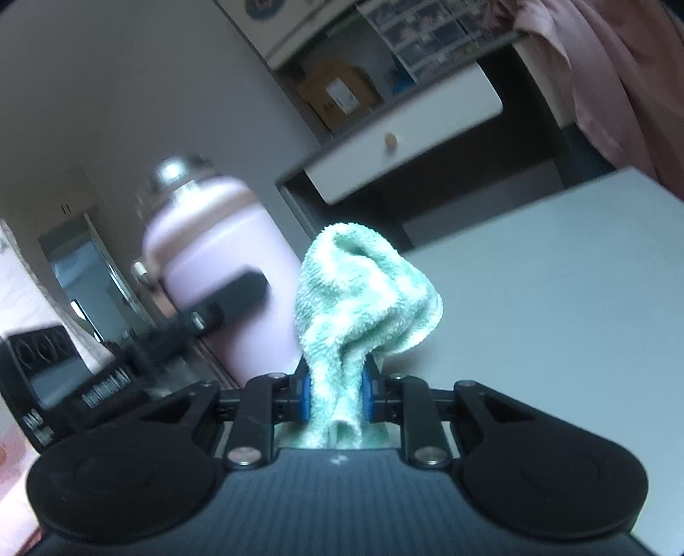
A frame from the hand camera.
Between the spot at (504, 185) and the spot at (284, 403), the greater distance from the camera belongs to the spot at (504, 185).
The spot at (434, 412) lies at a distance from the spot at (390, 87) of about 1.30 m.
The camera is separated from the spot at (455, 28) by 0.66 m.
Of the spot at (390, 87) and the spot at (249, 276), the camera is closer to the spot at (249, 276).
